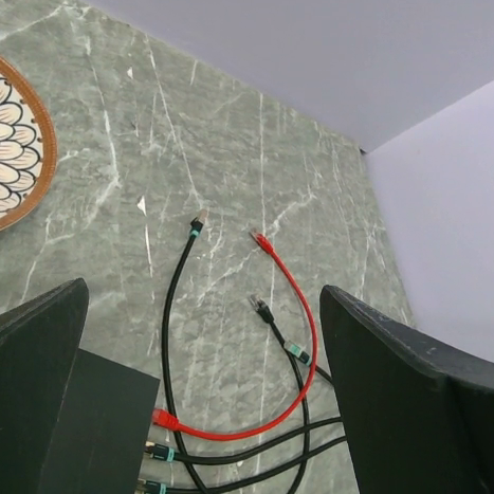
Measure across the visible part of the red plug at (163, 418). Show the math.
Real size ≈ 2.7 cm
Edges: (152, 414), (179, 424)
Apparent size = √((179 - 152)² + (424 - 414)²) = 29 px
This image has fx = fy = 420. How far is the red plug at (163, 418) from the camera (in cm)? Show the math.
Distance from the camera = focal length × real size / apparent size = 420 × 2.7 / 29 = 39.1 cm
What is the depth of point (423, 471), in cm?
7.5
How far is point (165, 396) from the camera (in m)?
0.400
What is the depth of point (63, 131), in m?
0.438
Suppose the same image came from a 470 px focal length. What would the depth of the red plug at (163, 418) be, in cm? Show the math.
Distance from the camera = focal length × real size / apparent size = 470 × 2.7 / 29 = 43.8 cm
